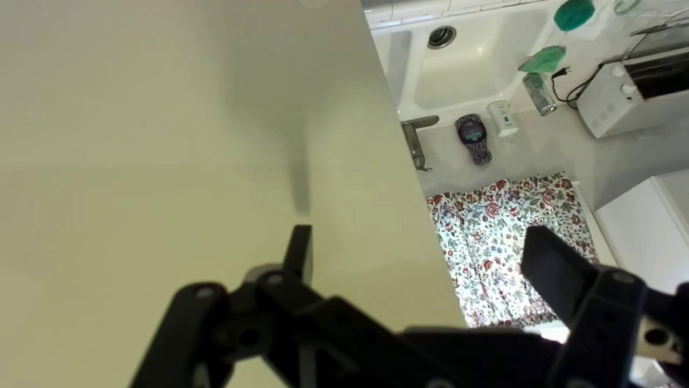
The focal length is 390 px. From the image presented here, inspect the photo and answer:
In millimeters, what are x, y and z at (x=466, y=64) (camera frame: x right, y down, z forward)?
(455, -492, 1490)

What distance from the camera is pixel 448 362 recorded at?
0.086 meters

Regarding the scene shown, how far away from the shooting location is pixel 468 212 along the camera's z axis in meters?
1.702

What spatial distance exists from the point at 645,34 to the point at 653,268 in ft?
2.874

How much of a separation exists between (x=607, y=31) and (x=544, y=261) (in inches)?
64.39

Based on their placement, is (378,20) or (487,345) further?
(378,20)

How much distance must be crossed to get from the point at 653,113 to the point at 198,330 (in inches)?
83.04

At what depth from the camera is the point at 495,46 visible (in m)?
1.417

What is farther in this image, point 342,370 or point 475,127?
point 475,127

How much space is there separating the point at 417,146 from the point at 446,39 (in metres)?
0.403

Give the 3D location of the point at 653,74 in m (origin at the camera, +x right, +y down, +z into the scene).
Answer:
(1.234, -0.483, 1.589)

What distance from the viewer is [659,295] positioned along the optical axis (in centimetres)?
11.5

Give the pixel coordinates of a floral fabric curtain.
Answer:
[494, 237]

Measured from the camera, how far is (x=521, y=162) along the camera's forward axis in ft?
5.803

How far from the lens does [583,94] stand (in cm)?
179.0

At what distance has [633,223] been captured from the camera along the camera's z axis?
1.567 m

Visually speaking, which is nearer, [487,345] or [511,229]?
[487,345]

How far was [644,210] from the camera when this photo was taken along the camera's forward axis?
1519 millimetres
